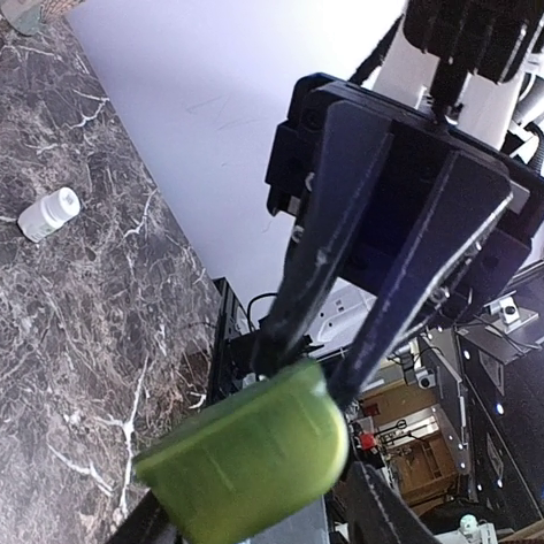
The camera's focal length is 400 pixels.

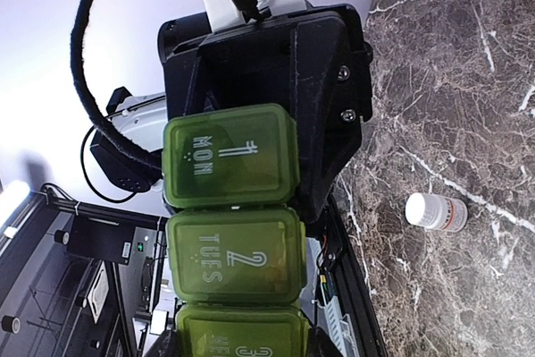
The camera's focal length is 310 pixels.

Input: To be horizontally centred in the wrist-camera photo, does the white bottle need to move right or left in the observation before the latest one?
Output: right
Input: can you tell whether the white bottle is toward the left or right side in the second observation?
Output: right
